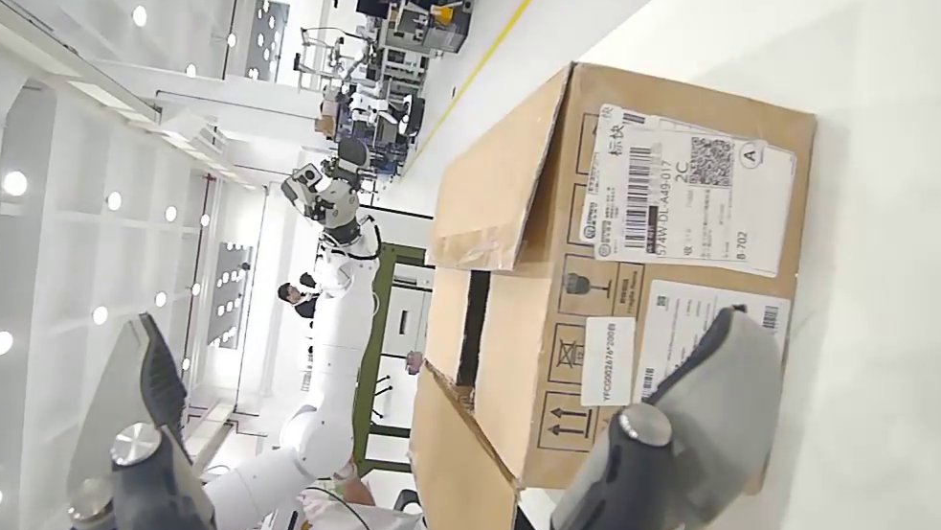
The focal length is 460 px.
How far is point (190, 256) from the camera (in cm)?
746.7
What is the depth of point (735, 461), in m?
0.076
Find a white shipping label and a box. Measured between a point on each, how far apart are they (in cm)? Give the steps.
White shipping label: at (675, 191), depth ≈ 25.5 cm
Box: at (548, 332), depth ≈ 25.0 cm
Difference across the image ≈ 11.0 cm
Depth difference = 25.5 - 25.0 = 0.5 cm
Distance = √(difference across the image² + depth difference²) = √(11.0² + 0.5²) = 11.0 cm
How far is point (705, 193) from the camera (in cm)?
25.7
